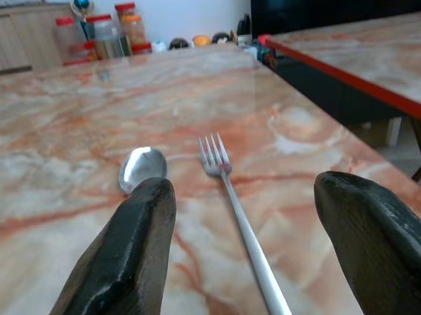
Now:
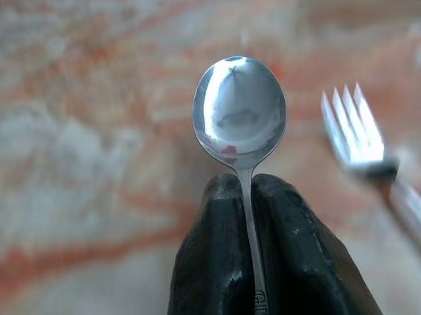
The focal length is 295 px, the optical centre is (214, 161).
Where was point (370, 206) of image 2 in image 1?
[211, 186]
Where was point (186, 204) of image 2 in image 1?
[115, 192]
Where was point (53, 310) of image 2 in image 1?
[31, 239]
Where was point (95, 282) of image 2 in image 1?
[57, 227]
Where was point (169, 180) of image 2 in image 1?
[108, 183]
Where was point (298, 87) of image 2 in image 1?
[196, 136]
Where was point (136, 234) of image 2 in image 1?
[84, 206]
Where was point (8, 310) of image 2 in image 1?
[5, 241]
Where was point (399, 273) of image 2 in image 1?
[212, 210]
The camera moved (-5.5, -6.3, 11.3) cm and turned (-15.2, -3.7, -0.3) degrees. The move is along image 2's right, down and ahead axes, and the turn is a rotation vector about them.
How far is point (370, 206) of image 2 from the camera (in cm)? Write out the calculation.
Match in image 1: (211, 186)
Lens distortion: small
Corrected for the turn = (211, 186) rotated by (15.2, 3.7, 0.3) degrees = (230, 107)
Parallax in x = 230 - 370 = -140 px
Pixels from centre = 230 - 214 = 16 px
Depth = (focal length · move right - pixels from centre · move ahead) / parallax = (295 · (-5.5) - 16 · 11.3) / (-140) = (-1622.5 - 180.8) / (-140) = -1803.3 / (-140) = 12.9 cm
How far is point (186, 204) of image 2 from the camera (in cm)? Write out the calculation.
Match in image 1: (115, 192)
Lens distortion: small
Corrected for the turn = (115, 192) rotated by (15.2, 3.7, 0.3) degrees = (135, 113)
Parallax in y = 113 - 204 = -91 px
Pixels from centre = 113 - 161 = -48 px
Depth = (focal length · move down - pixels from centre · move ahead) / parallax = (295 · (-6.3) - (-48) · 11.3) / (-91) = (-1858.5 - (-542.4)) / (-91) = -1316.1 / (-91) = 14.5 cm
